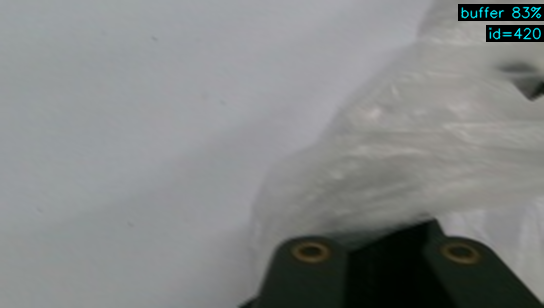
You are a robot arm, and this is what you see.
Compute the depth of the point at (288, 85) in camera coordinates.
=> About 127 mm
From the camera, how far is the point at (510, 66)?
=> About 130 mm
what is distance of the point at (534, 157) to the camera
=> About 113 mm
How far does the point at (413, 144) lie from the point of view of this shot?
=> About 105 mm
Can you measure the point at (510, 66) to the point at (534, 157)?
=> About 33 mm
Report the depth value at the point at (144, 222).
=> About 106 mm
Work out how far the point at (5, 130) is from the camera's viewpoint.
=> About 111 mm
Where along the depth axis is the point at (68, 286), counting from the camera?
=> About 98 mm
